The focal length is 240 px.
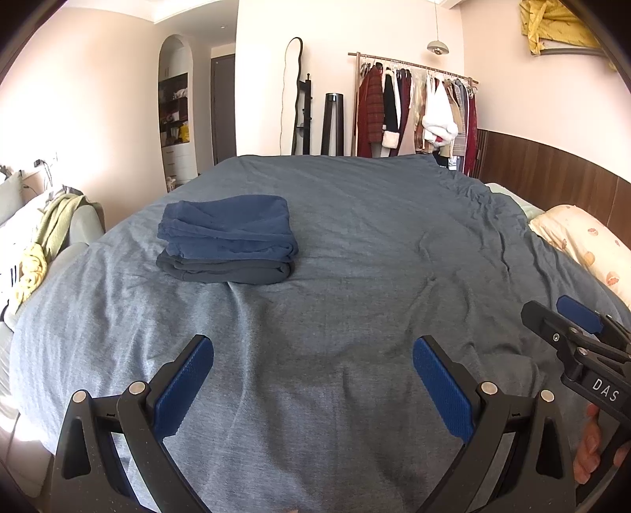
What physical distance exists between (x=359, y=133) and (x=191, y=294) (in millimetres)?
1690

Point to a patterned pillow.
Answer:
(584, 241)

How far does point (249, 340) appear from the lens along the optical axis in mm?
260

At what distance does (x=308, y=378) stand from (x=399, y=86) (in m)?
1.837

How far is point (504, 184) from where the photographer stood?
118.4cm

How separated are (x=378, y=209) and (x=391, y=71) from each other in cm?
133.4

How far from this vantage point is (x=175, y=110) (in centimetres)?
275.7

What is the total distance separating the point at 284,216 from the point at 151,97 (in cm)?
271.0

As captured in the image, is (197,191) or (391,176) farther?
(391,176)

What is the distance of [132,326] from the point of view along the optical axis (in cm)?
29.4

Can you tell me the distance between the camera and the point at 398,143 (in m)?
1.430

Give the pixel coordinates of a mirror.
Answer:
[290, 95]

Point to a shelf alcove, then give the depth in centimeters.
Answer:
(176, 115), 279.6 centimeters

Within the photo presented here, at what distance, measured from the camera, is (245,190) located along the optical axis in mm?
874

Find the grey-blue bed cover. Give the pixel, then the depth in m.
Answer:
(355, 245), 0.535 m

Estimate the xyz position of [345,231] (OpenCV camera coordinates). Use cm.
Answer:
(8.0, -9.3, 58.4)

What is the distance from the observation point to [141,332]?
28.6 cm

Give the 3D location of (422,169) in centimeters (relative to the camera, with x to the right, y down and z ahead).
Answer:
(68.5, -62.6, 131.6)

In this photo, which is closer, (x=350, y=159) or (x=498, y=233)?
(x=498, y=233)

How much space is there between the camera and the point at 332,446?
0.552ft

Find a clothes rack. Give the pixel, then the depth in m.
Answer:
(414, 115), 1.359 m

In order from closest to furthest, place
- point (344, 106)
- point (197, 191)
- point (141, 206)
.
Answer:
point (197, 191) → point (344, 106) → point (141, 206)
